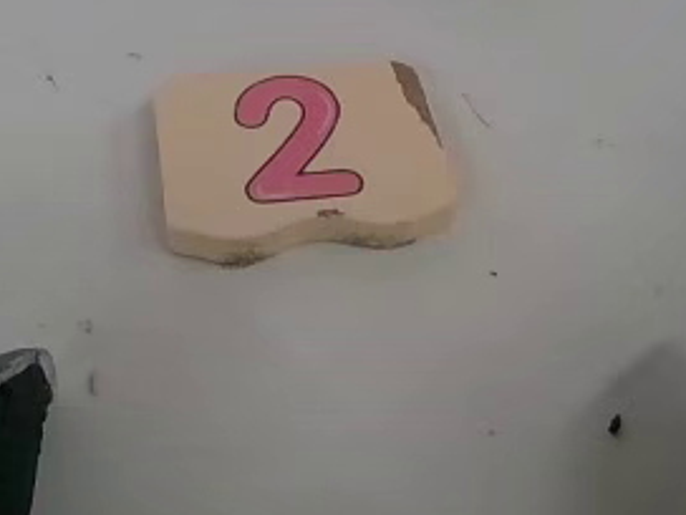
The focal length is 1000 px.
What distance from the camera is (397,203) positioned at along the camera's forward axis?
0.12 meters

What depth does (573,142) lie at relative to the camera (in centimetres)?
13.3

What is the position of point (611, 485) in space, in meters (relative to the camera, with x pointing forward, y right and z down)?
(0.104, 0.028, 0.024)

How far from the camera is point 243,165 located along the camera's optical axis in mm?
127

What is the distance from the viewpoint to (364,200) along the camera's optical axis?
0.12 m

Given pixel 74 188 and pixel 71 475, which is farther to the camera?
pixel 74 188

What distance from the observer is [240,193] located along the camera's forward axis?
0.12 metres

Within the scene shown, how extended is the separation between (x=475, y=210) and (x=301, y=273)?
0.94 inches

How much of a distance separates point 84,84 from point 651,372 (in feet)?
0.27

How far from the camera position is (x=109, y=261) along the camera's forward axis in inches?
4.60

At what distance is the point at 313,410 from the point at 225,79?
0.167 feet

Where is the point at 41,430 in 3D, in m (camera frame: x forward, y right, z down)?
(0.101, -0.031, 0.018)

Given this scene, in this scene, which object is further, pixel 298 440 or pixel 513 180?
pixel 513 180

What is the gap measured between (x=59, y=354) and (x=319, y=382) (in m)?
0.03

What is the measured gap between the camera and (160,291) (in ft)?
0.38

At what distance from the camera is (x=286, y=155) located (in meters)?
0.13

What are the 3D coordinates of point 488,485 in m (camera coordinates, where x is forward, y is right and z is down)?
(0.103, 0.015, 0.023)

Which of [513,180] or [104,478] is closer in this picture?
[104,478]

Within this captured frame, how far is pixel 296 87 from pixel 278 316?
3.6 cm

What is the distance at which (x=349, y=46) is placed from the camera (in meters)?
0.14

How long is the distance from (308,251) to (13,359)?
0.125 ft
